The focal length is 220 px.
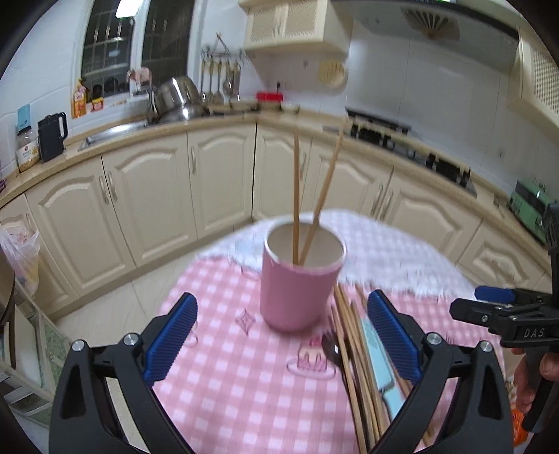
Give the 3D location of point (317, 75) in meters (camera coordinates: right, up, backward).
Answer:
(0.268, 1.187, -1.275)

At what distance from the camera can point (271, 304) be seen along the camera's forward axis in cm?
21.7

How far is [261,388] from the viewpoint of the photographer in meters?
0.18

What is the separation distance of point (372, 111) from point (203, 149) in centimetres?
107.6

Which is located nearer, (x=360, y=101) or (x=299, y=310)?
(x=299, y=310)

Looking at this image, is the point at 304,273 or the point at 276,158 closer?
the point at 304,273

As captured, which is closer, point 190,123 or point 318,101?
point 190,123

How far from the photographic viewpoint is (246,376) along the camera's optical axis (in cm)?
18.8

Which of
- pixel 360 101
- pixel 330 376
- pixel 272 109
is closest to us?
pixel 330 376

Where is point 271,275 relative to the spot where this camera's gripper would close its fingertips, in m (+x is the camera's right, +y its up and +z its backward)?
(-0.009, -0.002, -0.062)

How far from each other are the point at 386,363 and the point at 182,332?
23.3 cm

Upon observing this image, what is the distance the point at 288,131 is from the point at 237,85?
88.7 cm

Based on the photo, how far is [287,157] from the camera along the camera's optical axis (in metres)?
1.09

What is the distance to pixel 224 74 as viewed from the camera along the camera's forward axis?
50.79 inches

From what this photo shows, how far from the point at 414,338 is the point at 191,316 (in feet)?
0.35

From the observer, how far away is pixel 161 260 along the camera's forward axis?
3.736 ft

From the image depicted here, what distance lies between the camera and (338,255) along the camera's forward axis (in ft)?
0.70

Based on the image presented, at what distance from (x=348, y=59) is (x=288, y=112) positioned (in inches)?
25.18

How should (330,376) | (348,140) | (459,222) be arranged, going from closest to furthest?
(330,376) < (459,222) < (348,140)

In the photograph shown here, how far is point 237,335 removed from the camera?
227 mm

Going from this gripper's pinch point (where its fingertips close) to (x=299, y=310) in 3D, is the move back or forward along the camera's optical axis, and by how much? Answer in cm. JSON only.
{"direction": "forward", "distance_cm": 7.9}

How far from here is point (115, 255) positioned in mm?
883

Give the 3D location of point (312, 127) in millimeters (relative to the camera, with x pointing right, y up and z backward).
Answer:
(152, 520, -953)

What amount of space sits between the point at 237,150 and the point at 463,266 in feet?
4.14

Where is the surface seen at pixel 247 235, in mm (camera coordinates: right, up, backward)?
(-60, -2, -375)

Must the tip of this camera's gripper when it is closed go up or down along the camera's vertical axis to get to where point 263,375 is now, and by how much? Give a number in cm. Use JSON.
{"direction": "down", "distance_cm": 11.5}

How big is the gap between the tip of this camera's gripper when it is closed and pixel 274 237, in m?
0.10
